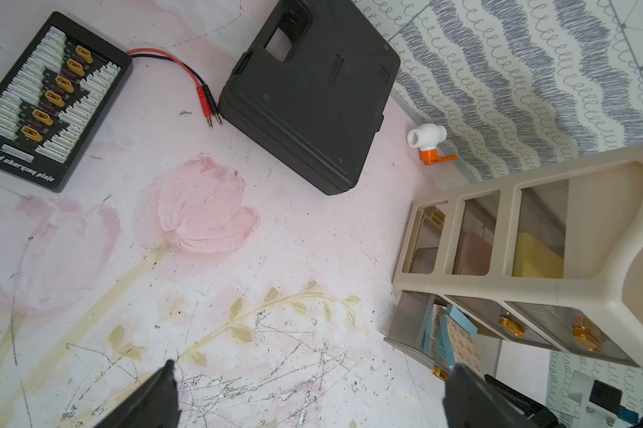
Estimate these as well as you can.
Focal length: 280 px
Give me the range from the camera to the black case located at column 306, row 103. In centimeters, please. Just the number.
32.9

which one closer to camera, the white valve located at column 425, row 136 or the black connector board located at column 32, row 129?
black connector board

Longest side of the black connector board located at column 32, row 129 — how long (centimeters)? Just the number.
14.2

